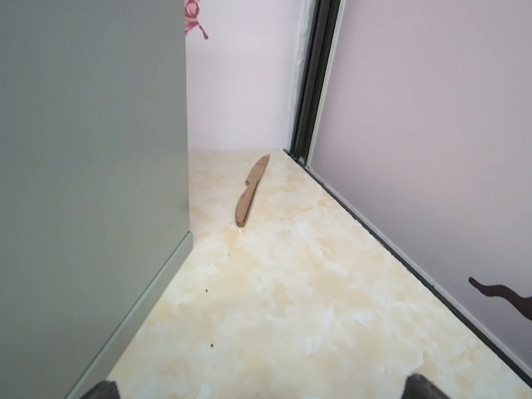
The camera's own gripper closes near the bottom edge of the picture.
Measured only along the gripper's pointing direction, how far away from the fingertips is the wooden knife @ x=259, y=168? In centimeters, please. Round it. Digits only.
39
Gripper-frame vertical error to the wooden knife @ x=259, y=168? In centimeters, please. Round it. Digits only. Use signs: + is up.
-5
